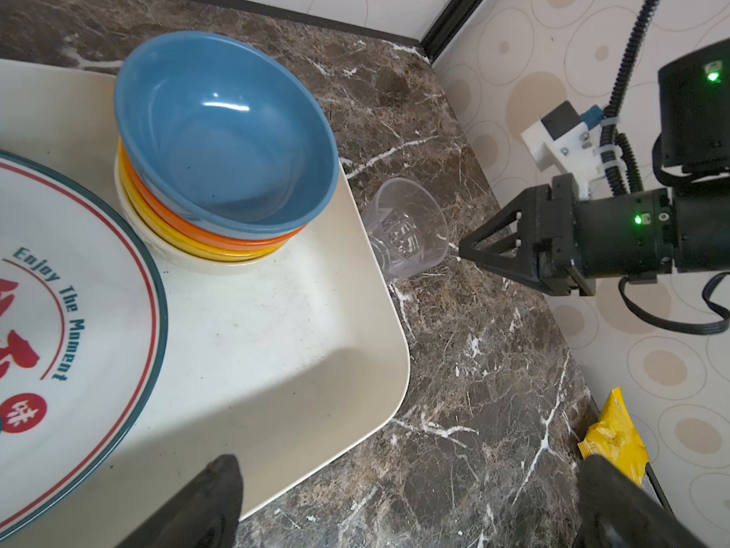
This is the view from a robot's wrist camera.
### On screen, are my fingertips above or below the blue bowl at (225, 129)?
below

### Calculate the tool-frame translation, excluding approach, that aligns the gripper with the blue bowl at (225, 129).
left by 12.0 centimeters; up by 6.8 centimeters

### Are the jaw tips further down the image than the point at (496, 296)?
yes

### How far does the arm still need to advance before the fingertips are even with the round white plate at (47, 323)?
10.8 centimeters

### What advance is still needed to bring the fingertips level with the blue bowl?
18.7 centimeters

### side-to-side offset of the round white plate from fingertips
left by 20.8 centimeters

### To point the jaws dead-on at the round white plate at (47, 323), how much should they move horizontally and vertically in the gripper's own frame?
left by 20.8 centimeters; down by 2.3 centimeters

